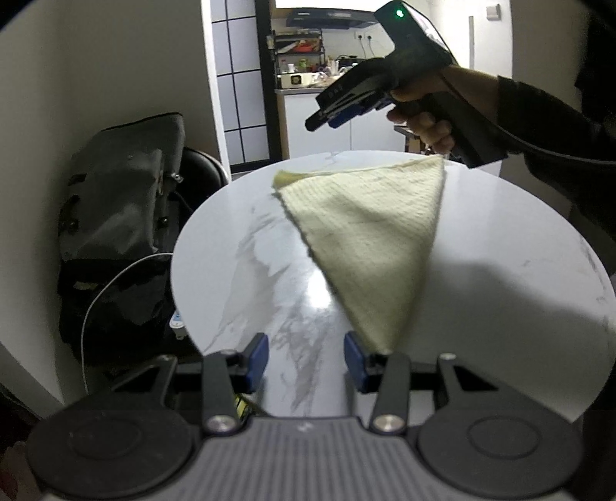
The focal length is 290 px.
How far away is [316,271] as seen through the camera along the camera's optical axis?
0.240 m

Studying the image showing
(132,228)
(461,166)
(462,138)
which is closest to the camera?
(462,138)

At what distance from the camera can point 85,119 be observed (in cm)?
57.8

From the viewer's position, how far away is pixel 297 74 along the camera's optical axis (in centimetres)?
167.6

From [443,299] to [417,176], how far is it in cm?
27.7

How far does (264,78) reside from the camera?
6.569 feet

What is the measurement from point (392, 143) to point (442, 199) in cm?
202.7

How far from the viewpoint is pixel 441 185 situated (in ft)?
1.255

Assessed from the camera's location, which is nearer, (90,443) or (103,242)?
(90,443)

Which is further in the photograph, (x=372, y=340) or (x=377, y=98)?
(x=377, y=98)

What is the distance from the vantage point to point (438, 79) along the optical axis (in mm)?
190

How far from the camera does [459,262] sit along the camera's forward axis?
0.780 ft

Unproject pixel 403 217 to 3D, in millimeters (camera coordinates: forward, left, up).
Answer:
(305, -111, 62)

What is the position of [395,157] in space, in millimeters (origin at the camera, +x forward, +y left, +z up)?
(506, -178, 227)

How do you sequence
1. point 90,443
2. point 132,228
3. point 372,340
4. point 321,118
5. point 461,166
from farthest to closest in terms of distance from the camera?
point 132,228 → point 461,166 → point 321,118 → point 372,340 → point 90,443

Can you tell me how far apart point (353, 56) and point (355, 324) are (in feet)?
8.449

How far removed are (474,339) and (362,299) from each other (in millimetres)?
89

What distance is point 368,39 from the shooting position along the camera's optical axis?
1855mm

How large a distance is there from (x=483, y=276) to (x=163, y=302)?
559 mm

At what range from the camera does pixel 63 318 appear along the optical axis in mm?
475

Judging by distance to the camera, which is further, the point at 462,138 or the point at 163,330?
the point at 163,330

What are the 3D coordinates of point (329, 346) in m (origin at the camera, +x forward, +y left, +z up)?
(0.179, -0.016, -0.047)

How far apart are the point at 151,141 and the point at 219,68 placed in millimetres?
1940
